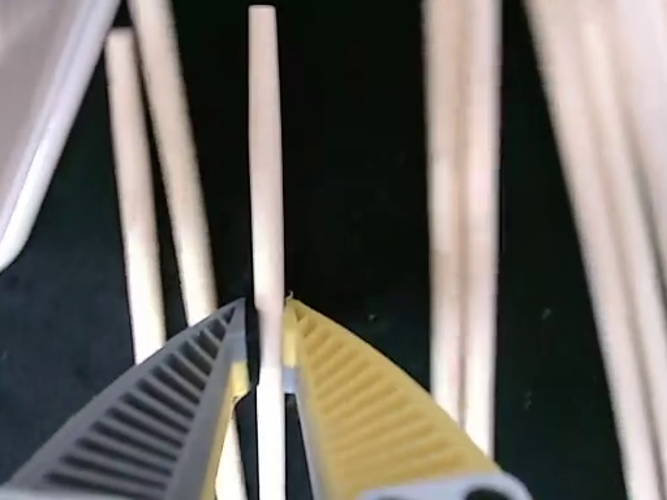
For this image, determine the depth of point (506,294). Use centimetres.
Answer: The depth is 14.3 centimetres.
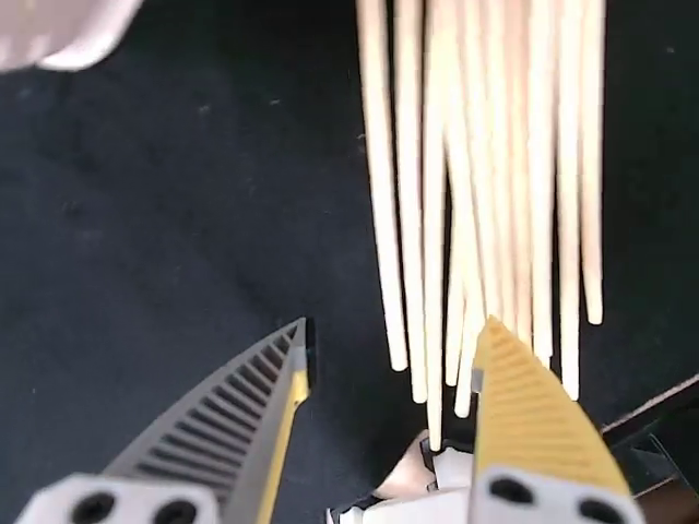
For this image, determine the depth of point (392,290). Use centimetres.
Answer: The depth is 18.5 centimetres.
